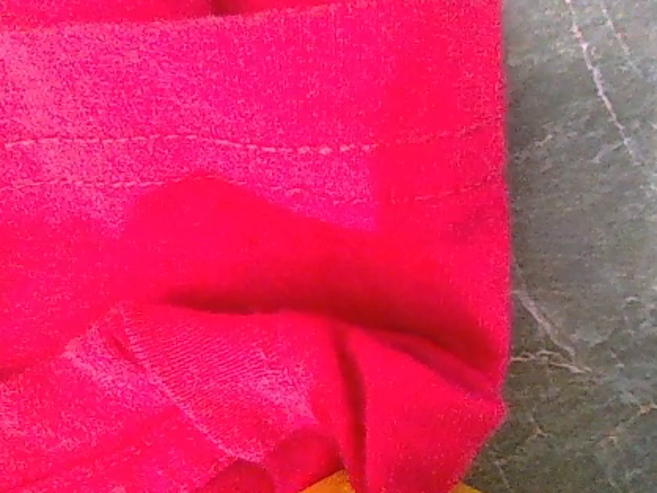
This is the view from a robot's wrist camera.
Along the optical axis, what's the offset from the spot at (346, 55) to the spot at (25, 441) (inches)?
1.1
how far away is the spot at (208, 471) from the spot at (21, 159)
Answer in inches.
2.2
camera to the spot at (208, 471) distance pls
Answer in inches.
3.9
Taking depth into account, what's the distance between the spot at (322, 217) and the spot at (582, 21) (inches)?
1.7
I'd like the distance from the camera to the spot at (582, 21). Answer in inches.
3.0
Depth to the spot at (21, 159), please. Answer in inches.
4.0
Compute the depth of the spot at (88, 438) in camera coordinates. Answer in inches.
4.1
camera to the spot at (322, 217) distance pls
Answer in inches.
3.4
